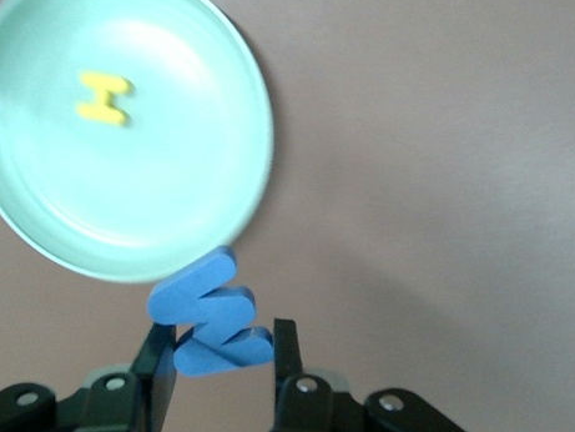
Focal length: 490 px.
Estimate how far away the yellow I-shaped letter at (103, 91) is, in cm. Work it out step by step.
Physical span ≈ 3.1 cm
Edge pixels: (100, 120), (106, 73)
Span in pixels = √((106 - 100)² + (120 - 73)²) = 47 px
Depth = focal length × physical span / span in pixels = 490 × 3.1 / 47 = 32.3 cm
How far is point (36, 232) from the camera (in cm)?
32.9
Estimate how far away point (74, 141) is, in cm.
32.7
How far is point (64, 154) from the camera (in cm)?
32.9
